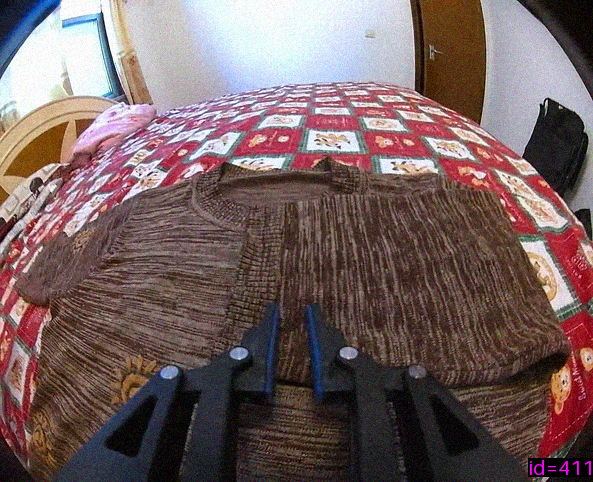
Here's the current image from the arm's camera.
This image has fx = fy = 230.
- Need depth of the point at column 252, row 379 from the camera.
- about 6.7 cm
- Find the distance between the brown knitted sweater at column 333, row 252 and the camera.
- about 14.6 cm
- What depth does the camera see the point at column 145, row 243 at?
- about 17.9 cm
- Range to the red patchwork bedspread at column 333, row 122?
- about 35.0 cm
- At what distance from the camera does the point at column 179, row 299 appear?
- about 13.6 cm
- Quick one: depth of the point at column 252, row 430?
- about 8.2 cm
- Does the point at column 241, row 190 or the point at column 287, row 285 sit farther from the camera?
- the point at column 241, row 190
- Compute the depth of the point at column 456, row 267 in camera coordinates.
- about 11.8 cm
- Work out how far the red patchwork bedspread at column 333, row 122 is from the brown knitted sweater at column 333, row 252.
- about 31.1 cm
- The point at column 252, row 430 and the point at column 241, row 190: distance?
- about 19.9 cm
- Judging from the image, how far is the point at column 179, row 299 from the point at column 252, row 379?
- about 9.2 cm
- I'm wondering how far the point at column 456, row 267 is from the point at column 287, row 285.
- about 11.0 cm
